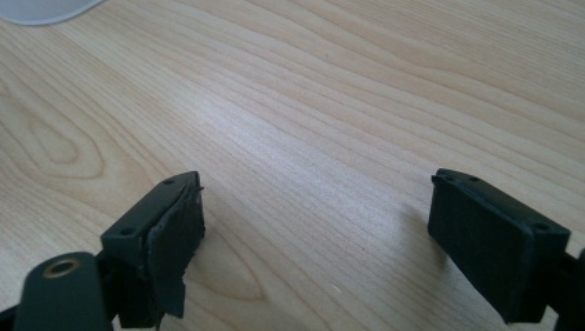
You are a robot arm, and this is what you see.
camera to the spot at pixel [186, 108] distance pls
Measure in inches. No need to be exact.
approx. 5 in
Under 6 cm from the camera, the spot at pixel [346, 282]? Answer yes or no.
no
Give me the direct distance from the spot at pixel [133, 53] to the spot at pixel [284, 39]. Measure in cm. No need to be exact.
approx. 8 cm
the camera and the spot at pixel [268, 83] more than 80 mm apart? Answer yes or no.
yes
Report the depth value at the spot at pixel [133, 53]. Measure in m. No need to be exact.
approx. 0.15 m
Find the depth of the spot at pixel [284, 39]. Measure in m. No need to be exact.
approx. 0.15 m
